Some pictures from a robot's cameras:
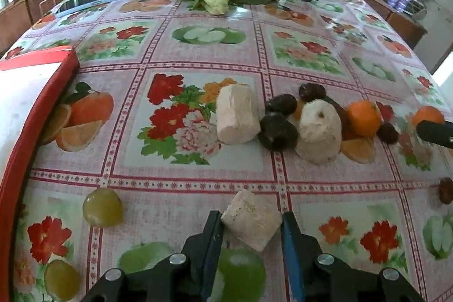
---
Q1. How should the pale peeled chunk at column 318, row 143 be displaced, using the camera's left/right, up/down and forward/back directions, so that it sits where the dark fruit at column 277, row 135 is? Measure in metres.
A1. 0.029 meters to the left, 0.005 meters up and 0.001 meters forward

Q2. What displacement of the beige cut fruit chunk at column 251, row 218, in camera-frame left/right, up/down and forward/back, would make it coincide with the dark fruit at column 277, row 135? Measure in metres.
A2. 0.017 meters to the right, 0.045 meters up and 0.036 meters forward

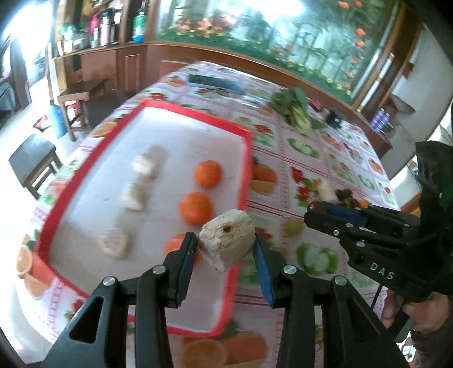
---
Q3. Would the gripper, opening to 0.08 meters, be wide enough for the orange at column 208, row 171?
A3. yes

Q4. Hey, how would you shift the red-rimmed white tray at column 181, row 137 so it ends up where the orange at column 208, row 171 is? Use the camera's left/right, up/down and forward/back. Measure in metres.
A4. 0.049 meters to the right, 0.063 meters down and 0.061 meters back

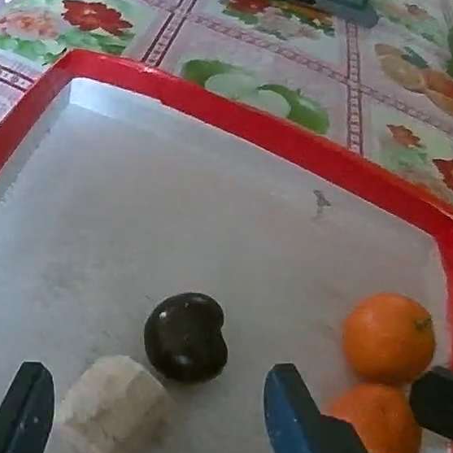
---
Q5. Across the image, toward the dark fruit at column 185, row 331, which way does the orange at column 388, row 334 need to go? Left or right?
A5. left

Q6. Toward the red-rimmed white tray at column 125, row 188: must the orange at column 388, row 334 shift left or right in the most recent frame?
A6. left

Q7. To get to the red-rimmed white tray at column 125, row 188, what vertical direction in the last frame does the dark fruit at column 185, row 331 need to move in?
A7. up

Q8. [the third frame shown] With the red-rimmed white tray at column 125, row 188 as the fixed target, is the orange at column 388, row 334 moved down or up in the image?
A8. up

